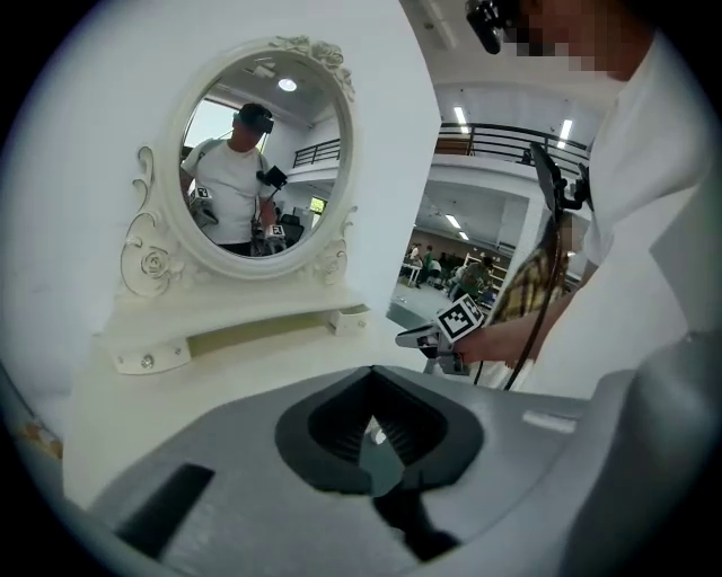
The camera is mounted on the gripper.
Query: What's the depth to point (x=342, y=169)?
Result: 19.9in.
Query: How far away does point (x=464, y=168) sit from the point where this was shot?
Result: 103.3in.
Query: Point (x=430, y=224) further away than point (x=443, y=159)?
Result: Yep.
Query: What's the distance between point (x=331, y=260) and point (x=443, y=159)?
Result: 148.1in.
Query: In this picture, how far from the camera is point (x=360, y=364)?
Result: 17.4in.
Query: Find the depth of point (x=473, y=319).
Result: 11.3in.
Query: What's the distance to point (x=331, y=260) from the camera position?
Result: 23.4in.
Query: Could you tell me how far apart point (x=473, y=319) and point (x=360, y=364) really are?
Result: 12.0in.
